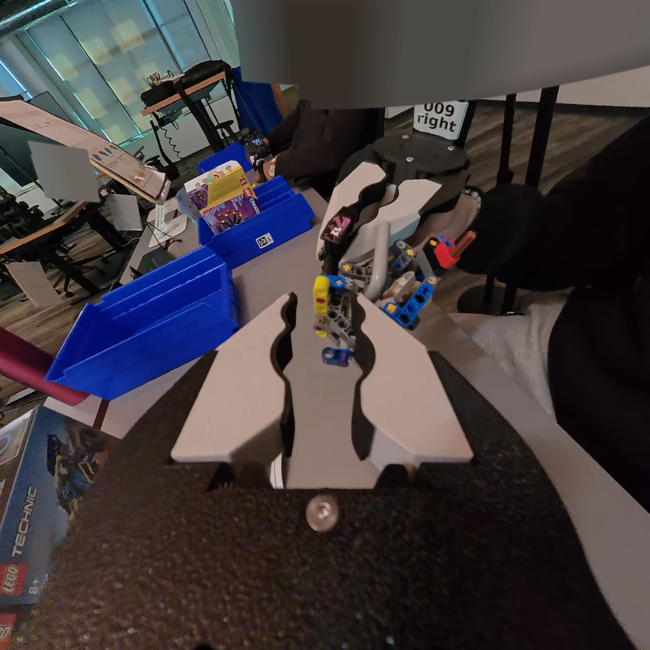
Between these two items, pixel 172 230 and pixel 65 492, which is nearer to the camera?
pixel 65 492

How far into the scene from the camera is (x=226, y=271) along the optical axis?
0.578m

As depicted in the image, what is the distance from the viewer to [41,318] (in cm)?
295.7

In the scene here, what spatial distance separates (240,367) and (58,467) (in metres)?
0.343

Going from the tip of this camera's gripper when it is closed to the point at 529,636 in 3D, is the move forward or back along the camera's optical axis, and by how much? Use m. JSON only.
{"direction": "back", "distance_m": 0.115}

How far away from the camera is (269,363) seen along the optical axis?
0.296 feet

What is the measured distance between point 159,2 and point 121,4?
617 millimetres

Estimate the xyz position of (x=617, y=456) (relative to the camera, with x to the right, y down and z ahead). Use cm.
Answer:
(25.2, 11.3, 23.5)

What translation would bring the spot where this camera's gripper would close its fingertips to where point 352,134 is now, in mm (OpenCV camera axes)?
(87, -577, 693)

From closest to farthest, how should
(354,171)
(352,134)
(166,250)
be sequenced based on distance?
(354,171) → (352,134) → (166,250)

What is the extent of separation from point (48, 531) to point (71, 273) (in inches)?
135.05

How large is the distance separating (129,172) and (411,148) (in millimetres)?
1126

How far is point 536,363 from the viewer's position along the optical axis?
1.115 feet

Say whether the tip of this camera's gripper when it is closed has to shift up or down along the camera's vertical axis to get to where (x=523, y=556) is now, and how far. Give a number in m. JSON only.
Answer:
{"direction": "down", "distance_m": 0.053}

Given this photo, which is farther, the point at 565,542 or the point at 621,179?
the point at 621,179

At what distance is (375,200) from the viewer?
0.685 feet

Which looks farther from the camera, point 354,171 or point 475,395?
point 354,171

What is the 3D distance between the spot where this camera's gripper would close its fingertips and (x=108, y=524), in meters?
0.121

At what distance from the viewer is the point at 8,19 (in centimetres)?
423.8

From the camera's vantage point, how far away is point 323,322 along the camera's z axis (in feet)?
0.496

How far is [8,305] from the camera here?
3.588m

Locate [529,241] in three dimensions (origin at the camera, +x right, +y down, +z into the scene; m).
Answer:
(0.219, -0.090, 0.293)

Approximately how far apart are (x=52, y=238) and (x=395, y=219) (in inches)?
143.25

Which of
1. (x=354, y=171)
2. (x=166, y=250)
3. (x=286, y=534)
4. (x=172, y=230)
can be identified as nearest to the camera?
(x=286, y=534)

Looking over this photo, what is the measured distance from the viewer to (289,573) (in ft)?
0.141

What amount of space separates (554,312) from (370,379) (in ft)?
1.370

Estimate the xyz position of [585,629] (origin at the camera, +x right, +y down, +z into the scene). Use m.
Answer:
(0.038, 0.045, 0.040)
